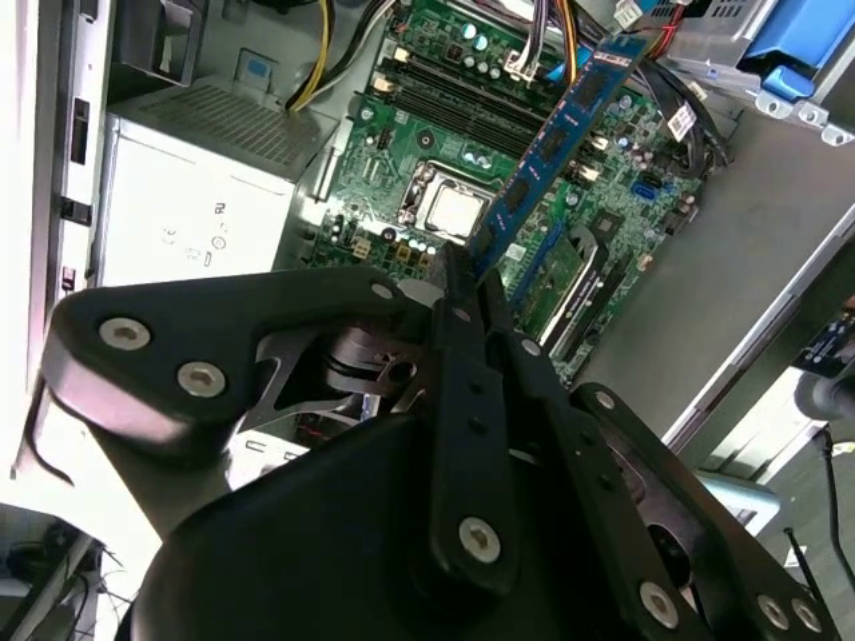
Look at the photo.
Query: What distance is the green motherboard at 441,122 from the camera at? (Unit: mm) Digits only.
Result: 351
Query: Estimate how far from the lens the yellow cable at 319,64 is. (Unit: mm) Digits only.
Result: 316
